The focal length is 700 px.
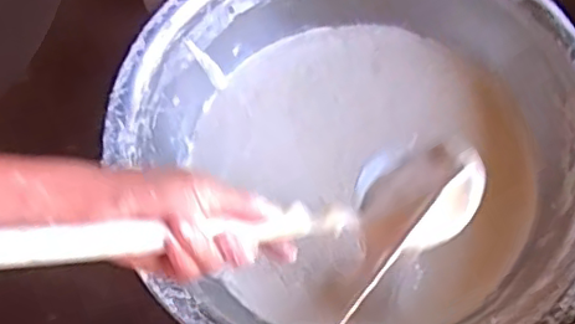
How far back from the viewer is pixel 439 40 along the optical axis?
3.023 feet

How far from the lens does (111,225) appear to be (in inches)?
16.59

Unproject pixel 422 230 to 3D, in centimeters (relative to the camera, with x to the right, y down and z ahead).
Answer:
(10.2, 5.2, 52.1)

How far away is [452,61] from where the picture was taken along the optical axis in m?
0.90

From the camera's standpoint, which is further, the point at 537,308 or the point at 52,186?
the point at 537,308

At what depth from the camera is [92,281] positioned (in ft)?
4.00

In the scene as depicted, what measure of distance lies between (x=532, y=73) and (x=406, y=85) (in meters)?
0.15

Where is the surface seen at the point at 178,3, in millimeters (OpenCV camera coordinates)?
(-126, -183, 849)

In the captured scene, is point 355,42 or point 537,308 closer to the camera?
point 537,308

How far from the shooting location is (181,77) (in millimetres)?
872

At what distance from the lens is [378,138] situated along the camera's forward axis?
918 mm

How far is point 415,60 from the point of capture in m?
0.92

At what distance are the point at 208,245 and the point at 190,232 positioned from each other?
0.051 ft

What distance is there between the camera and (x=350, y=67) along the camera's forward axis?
36.57 inches

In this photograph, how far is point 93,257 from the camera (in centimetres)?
41.5

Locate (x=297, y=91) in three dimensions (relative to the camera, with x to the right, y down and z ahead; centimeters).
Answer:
(1.5, -9.1, 92.8)

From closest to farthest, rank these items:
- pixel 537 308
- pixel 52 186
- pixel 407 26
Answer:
pixel 52 186 → pixel 537 308 → pixel 407 26

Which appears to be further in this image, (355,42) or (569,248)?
(355,42)

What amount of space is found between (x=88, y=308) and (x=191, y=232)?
0.87m

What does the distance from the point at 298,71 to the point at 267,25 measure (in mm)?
72

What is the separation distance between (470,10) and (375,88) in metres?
0.15

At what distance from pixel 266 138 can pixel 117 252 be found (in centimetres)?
50.8

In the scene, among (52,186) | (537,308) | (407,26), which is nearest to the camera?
(52,186)
